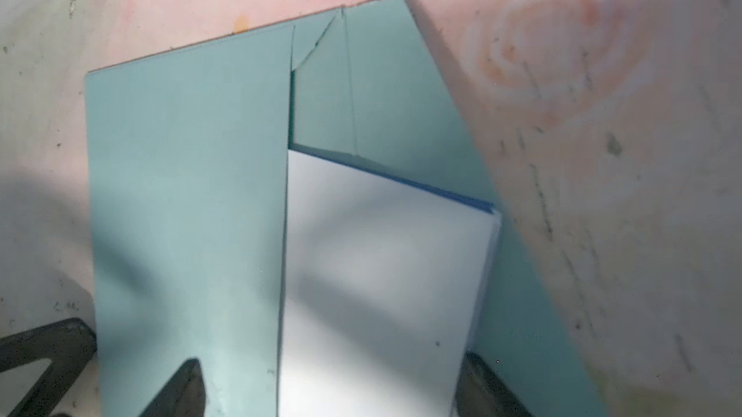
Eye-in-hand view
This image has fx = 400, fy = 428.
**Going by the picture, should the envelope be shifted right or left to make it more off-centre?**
Left

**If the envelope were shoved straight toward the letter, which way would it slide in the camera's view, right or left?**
Right

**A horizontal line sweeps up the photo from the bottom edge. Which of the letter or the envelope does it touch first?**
The letter

